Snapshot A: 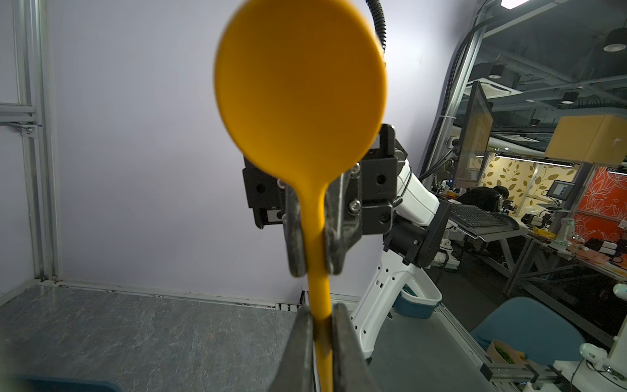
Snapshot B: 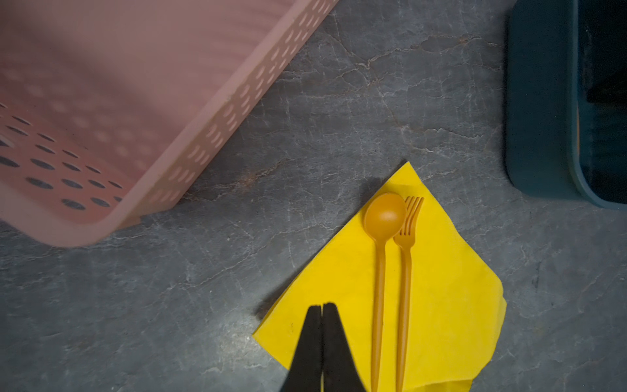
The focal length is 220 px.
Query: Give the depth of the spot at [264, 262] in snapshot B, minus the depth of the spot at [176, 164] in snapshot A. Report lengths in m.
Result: -0.402 metres
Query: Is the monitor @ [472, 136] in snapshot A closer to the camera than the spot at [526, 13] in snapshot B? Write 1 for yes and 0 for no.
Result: 0
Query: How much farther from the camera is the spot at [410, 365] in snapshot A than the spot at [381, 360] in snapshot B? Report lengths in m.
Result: 0.391 metres
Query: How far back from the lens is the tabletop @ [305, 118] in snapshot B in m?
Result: 0.197 metres
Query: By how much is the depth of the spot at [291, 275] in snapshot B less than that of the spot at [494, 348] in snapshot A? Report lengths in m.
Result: 0.931 metres
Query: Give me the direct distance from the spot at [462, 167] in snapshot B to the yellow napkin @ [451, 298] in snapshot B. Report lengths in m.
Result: 0.129 metres
